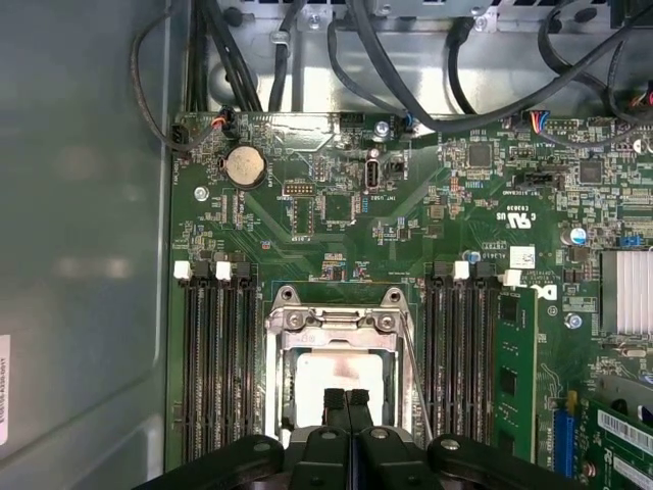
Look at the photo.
Prompt: Relative to the camera, is the spot at pixel (291, 202) farther off than the spot at pixel (37, 64)? Answer yes or no.
Response: yes

Prompt: Relative to the camera, is the spot at pixel (36, 50) farther off than the spot at pixel (245, 353)? Answer yes or no.
Response: no

Prompt: Report the depth value at the spot at pixel (156, 441). [millimetres] A rough figure will do.
Response: 207

Prompt: Checking: how far is the lowered cpu cover @ (333, 320) from my camera right now (millimetres)? A rough figure will do.
Response: 205

Prompt: What's the distance from my viewpoint to the motherboard @ (337, 215) (millimetres)? A rough figure will do.
Response: 212

